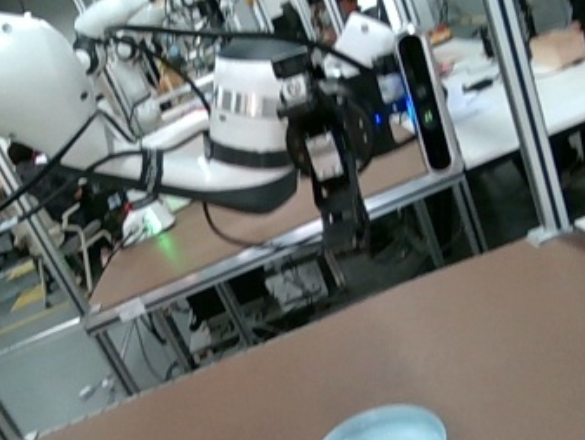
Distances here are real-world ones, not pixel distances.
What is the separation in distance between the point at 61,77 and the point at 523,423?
26.39 inches

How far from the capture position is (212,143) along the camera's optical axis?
2.068 ft

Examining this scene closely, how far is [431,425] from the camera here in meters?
0.871

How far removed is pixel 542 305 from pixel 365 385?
31.0 cm

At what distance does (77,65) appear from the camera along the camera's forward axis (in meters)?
0.590

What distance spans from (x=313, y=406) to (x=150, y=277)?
1220 mm

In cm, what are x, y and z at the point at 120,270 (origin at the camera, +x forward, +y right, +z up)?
(236.3, -61.3, -18.0)

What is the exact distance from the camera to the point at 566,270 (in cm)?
115.6

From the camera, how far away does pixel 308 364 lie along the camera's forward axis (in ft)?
3.907

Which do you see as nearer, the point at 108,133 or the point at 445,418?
the point at 108,133

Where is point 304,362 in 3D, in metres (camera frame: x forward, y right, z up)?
(1.201, 0.021, -0.258)

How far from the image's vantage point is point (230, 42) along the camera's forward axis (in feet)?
2.102

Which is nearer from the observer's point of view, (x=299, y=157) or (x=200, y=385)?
(x=299, y=157)

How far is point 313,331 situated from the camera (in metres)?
1.302

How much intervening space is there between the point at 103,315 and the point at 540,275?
1345 mm

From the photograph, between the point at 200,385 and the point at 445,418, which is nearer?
the point at 445,418

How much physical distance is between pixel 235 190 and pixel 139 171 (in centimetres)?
8.8

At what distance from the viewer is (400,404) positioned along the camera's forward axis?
38.39 inches

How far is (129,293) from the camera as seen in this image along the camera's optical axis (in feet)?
6.863

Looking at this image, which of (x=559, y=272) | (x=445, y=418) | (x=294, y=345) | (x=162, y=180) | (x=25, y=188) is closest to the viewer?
(x=25, y=188)

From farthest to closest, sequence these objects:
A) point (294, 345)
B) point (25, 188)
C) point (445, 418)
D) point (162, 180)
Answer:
point (294, 345) > point (445, 418) > point (162, 180) > point (25, 188)

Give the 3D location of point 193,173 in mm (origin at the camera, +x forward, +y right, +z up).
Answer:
(621, -91, 42)

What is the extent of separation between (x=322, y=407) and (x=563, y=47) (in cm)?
195.2
